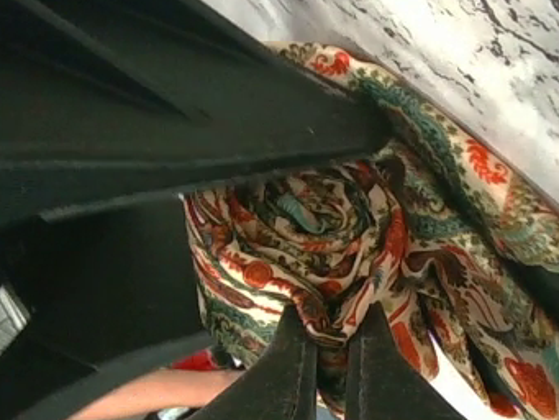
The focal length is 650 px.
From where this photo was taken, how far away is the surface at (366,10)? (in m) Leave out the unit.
0.125

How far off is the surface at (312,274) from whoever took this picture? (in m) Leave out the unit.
0.136

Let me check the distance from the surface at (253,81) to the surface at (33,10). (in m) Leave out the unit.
0.042

